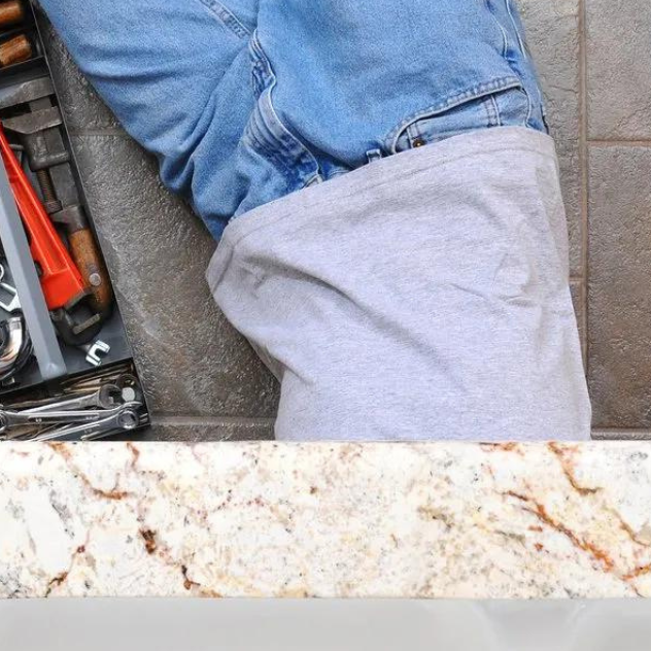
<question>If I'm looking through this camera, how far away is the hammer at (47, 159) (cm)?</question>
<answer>The camera sees the hammer at (47, 159) at a depth of 166 cm.</answer>
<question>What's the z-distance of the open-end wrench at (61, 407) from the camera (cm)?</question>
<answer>The estimated depth of the open-end wrench at (61, 407) from the camera is 164 cm.</answer>
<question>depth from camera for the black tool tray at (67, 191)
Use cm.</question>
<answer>Seen from the camera, the black tool tray at (67, 191) lies at a depth of 167 cm.</answer>
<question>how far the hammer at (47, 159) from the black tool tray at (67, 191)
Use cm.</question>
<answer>Measured point to point, the hammer at (47, 159) and the black tool tray at (67, 191) are 4 cm apart.</answer>
